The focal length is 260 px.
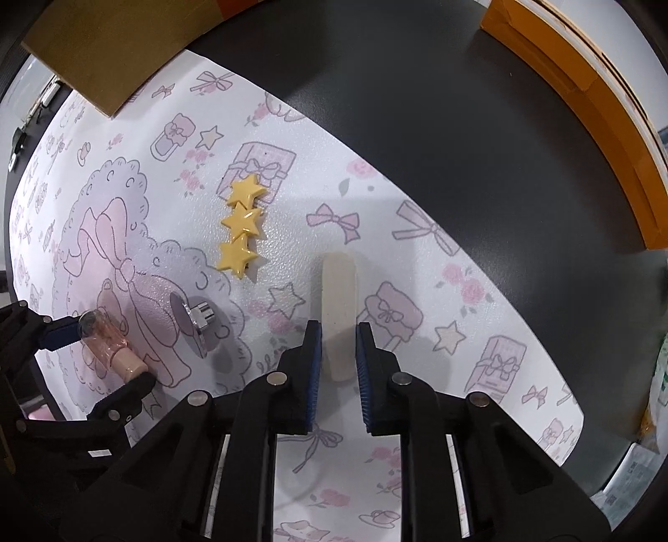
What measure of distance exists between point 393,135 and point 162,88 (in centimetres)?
20.2

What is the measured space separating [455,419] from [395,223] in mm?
101

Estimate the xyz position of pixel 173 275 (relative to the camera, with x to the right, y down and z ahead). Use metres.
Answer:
(-0.098, 0.007, 0.134)

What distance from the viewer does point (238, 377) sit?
129 mm

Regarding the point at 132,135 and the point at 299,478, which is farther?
the point at 132,135

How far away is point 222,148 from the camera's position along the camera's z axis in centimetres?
14.0

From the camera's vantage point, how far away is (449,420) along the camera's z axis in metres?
0.06

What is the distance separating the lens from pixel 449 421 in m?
0.06

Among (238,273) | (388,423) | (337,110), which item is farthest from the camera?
(337,110)

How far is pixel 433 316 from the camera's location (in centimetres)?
13.1

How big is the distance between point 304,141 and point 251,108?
5.0cm

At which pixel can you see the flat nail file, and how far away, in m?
(340, 309), 0.129 m

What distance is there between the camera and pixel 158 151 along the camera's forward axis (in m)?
0.14

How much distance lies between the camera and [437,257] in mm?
134

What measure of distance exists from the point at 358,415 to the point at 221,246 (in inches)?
4.67

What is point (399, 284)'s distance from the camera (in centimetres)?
13.3

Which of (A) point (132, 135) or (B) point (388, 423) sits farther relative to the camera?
(A) point (132, 135)

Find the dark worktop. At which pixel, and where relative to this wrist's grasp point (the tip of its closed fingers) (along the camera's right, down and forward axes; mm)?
(439, 125), offset (67, -127, 12)

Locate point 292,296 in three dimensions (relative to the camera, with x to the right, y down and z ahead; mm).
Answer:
(-23, 17, 133)
